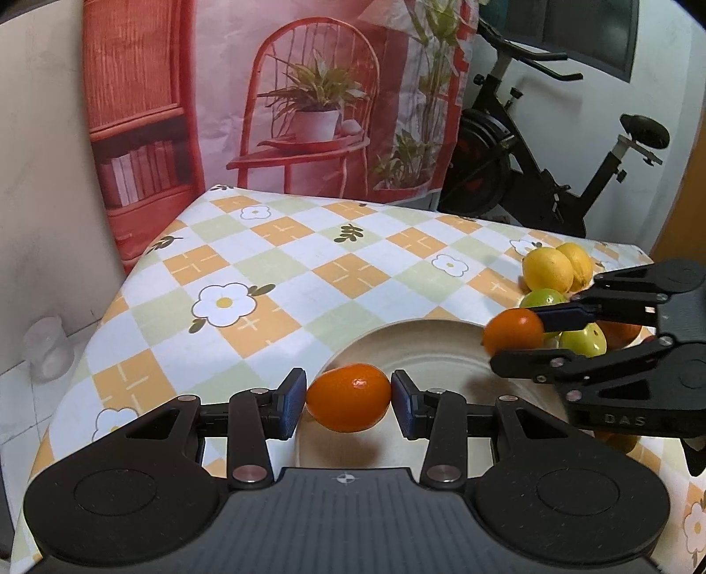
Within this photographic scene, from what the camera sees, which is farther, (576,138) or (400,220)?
(576,138)

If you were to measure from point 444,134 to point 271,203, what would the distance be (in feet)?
3.28

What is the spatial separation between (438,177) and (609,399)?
1339mm

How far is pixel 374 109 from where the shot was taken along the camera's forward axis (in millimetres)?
860

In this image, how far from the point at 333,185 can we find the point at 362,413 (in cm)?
85.8

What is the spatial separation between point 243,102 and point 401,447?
0.69 m

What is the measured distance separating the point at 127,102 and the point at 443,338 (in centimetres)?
61.9

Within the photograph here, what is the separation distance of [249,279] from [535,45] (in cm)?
178.3

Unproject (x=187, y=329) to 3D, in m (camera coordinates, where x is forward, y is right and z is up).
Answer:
(0.247, -0.130, -0.025)

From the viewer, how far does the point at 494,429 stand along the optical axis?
89 mm

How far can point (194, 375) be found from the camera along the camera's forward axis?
21.5 centimetres

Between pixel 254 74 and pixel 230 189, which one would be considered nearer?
pixel 230 189

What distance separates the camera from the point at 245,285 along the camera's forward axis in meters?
0.30

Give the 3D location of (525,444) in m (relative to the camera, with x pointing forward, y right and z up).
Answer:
(0.065, 0.042, -0.035)

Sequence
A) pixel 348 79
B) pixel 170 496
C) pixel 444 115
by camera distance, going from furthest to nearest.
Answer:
pixel 444 115
pixel 348 79
pixel 170 496

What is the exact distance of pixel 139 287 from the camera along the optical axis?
0.914ft

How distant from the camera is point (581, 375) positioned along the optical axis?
12.9cm

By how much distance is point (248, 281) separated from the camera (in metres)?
0.30

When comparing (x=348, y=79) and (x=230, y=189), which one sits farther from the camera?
(x=348, y=79)

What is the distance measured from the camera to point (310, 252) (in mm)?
347

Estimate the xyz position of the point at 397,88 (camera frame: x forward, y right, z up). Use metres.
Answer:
(0.865, 0.153, 0.645)

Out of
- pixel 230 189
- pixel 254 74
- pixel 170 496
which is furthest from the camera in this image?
pixel 254 74

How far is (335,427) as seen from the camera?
0.481ft
